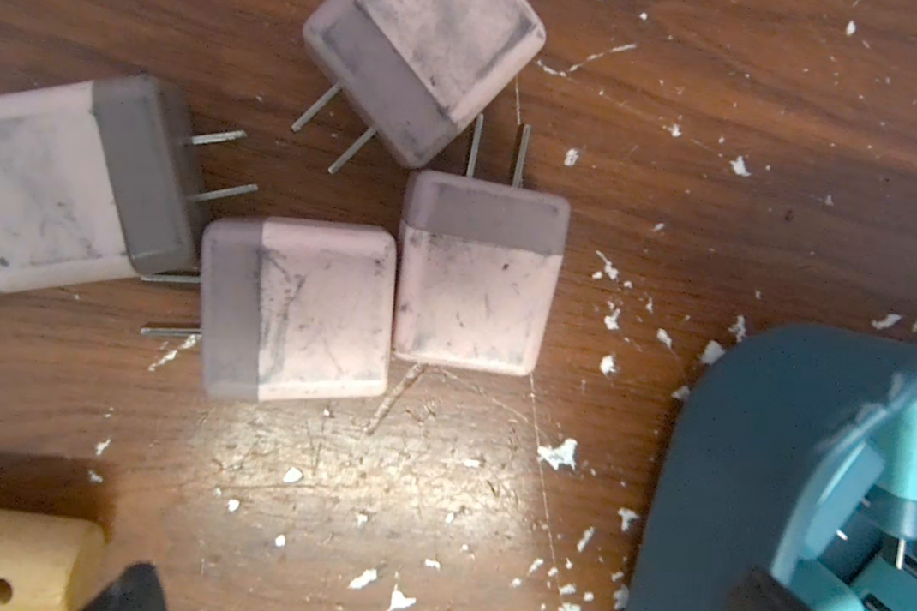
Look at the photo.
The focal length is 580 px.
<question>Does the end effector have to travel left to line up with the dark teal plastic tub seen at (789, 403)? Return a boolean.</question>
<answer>False</answer>
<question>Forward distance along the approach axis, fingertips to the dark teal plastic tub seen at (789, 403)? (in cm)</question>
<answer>About 4.9 cm along the axis.</answer>
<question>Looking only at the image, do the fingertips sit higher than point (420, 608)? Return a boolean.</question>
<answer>True.</answer>
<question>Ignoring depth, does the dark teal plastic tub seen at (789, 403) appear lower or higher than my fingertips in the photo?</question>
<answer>In the photo, the dark teal plastic tub seen at (789, 403) appears higher than the fingertips.</answer>
